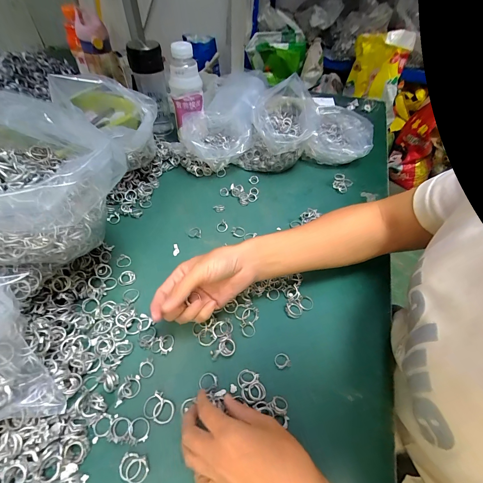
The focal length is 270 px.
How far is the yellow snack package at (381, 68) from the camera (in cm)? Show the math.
Edges: (354, 45), (414, 45)
True span ≈ 31.0 cm
Span in the image = 414 - 354 = 60 px
Distance from the camera = focal length · true span / span in the image = 270 · 31.0 / 60 = 139.5 cm
